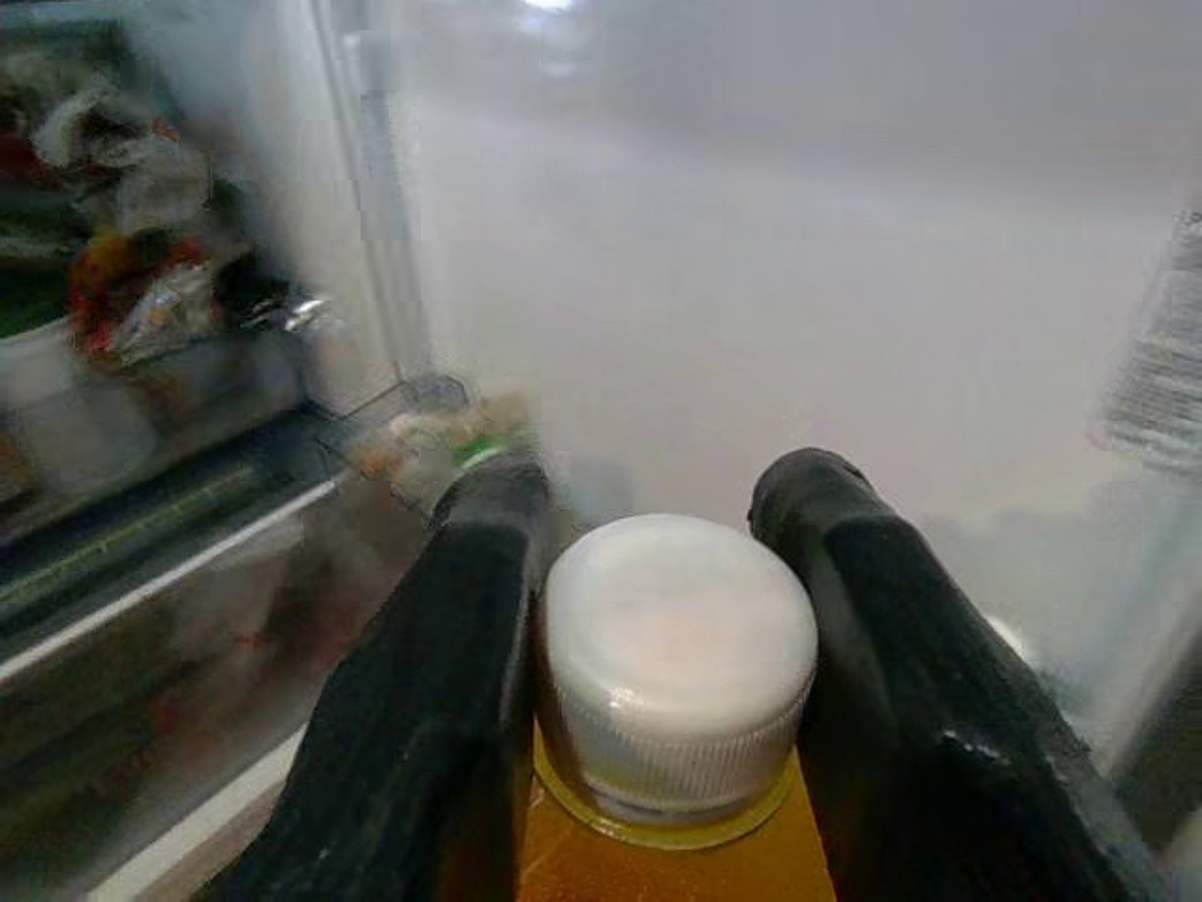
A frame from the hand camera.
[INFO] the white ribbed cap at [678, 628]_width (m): 0.023
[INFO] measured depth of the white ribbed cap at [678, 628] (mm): 70
